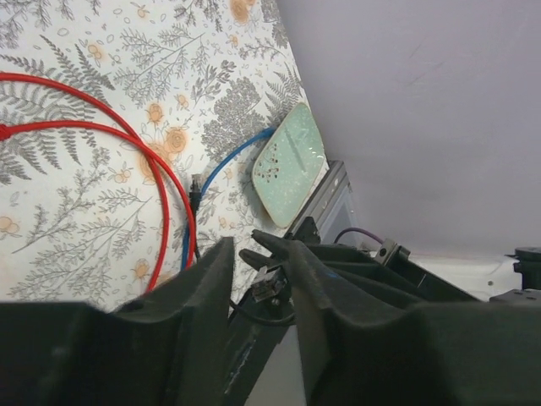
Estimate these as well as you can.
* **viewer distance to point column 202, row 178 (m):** 0.427
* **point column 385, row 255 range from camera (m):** 0.216
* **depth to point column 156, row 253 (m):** 0.372
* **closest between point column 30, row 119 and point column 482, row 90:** point column 30, row 119
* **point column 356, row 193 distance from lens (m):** 0.802
